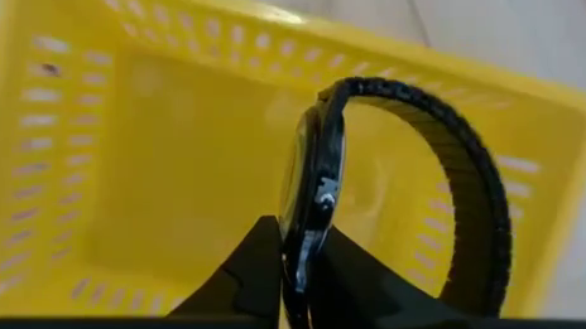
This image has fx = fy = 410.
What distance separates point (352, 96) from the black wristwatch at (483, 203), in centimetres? I get 3.9 cm.
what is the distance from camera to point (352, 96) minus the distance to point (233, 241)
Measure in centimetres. Depth difference is -7.6 cm.
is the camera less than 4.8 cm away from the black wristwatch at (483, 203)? No.
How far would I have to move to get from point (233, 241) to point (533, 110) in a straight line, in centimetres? approx 10.8 cm
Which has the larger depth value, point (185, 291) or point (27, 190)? Point (185, 291) is deeper.
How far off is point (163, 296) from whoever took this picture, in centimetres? Maybe 15.7 cm.
